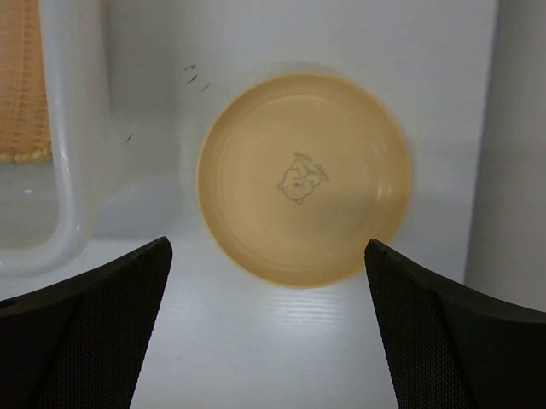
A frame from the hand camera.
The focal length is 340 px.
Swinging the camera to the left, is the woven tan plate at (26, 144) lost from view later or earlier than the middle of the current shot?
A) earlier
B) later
B

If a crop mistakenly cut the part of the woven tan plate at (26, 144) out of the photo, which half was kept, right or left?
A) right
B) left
A

